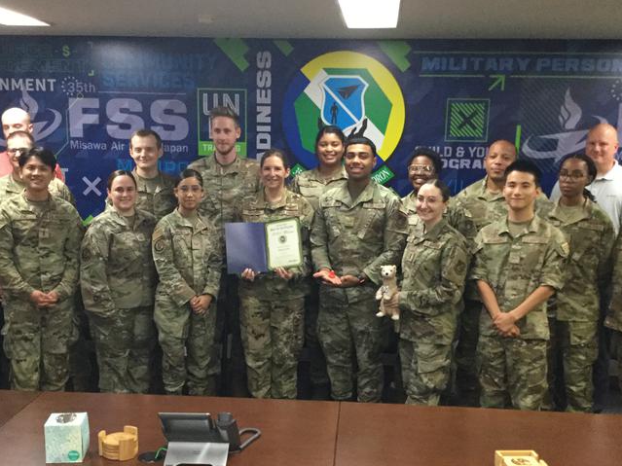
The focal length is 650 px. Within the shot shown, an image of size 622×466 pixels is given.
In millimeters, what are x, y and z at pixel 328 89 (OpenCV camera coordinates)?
(145, -1199, 5407)

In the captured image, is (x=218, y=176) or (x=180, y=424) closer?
(x=180, y=424)

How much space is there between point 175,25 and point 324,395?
2962 mm

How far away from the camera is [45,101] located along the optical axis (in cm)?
559

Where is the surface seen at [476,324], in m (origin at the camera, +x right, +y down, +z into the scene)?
(1.06, 0.58, 4.14)

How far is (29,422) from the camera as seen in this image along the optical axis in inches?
89.3

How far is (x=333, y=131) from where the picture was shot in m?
4.22

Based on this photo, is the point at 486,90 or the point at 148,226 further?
the point at 486,90

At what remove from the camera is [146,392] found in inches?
165

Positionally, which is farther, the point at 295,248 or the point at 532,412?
the point at 295,248

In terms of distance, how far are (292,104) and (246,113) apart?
397 mm

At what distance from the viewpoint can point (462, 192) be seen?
14.4 ft

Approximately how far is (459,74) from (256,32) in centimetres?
168

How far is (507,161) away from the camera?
412 centimetres

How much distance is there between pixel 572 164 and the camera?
12.4 ft

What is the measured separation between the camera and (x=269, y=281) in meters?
4.02

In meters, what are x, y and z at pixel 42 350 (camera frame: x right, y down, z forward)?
(-1.64, 0.72, 3.90)

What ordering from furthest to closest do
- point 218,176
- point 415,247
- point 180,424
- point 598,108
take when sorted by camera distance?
point 598,108
point 218,176
point 415,247
point 180,424

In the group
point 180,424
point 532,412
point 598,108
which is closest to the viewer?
point 180,424

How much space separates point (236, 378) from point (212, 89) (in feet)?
7.95

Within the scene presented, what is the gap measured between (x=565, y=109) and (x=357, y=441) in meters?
3.99

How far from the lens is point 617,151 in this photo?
524 cm

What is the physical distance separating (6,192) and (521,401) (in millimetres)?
3396
